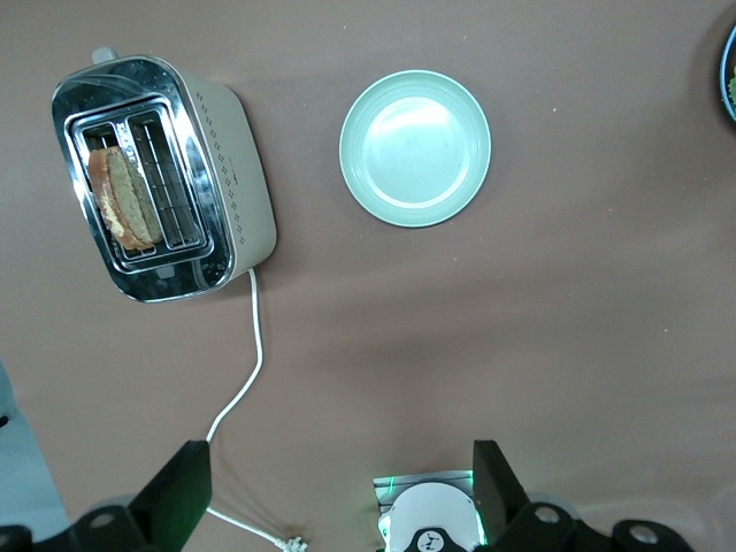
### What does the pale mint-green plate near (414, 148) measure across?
19.9 cm

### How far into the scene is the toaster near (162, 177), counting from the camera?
47.6 cm

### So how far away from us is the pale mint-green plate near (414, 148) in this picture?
59.8 cm

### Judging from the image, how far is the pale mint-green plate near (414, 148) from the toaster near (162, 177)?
31.4 cm

